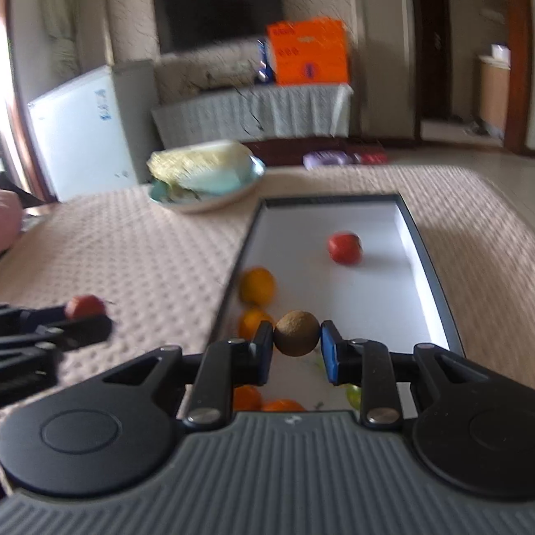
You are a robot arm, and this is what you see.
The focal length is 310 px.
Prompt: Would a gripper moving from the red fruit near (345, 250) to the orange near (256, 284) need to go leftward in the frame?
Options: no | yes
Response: yes

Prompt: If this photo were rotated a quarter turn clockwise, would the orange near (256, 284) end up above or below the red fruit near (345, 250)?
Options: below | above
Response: above

